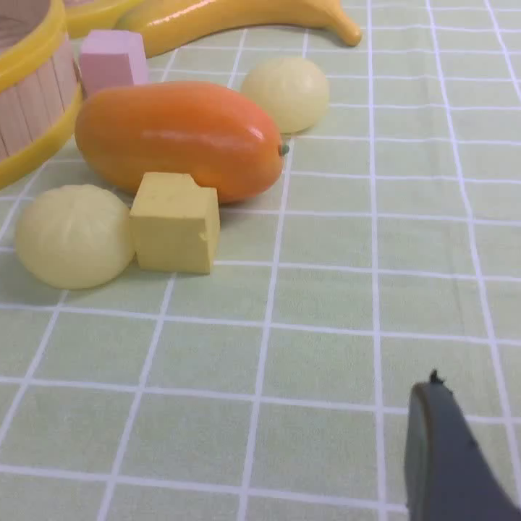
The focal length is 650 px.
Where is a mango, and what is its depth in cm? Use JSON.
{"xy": [178, 137], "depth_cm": 31.1}
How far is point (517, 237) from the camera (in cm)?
31.6
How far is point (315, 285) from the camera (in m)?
0.298
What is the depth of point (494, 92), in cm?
41.7
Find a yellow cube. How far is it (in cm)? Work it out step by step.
Position in the image: (174, 221)
Edge pixels: (171, 272), (178, 172)
Span in the image = √((178 - 171)² + (272 - 172)²) = 100 px
Real span ≈ 4.6 cm
Depth = focal length · real span / span in the image = 650 · 4.6 / 100 = 29.9 cm
